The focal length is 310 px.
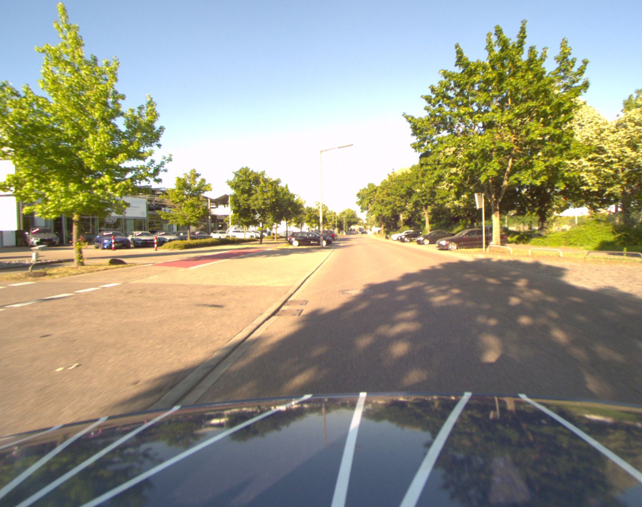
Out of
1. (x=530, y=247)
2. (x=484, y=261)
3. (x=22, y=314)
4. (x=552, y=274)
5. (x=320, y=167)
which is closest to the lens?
(x=22, y=314)

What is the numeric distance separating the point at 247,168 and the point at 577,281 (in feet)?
103

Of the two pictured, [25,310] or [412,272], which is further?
[412,272]

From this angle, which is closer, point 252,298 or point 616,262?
point 252,298

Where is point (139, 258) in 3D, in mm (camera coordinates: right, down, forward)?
(-9993, 216, 19154)

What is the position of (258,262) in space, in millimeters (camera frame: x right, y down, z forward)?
(-3013, 419, 16298)

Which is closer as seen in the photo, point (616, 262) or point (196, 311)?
point (196, 311)

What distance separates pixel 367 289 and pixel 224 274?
19.8ft

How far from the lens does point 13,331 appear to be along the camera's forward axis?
5.91m

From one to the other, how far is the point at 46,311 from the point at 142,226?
41.7 meters

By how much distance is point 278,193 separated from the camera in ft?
117

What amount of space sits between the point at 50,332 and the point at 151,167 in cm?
902

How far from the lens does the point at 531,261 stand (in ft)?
42.5

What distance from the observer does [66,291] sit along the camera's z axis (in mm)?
9166

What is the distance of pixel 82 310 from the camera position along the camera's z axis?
7135mm

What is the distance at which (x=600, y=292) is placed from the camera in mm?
7206

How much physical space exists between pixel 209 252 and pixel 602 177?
2656 cm

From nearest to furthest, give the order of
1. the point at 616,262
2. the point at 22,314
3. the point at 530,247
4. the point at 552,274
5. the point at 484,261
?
1. the point at 22,314
2. the point at 552,274
3. the point at 616,262
4. the point at 484,261
5. the point at 530,247

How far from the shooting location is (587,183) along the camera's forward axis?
1743 centimetres

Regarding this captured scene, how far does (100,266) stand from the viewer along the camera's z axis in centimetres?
1436

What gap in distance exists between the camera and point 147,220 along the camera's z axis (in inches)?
1767

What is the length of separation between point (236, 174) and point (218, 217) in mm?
33656

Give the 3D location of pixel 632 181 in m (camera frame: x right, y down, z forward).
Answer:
(19.56, -4.46, 16.63)
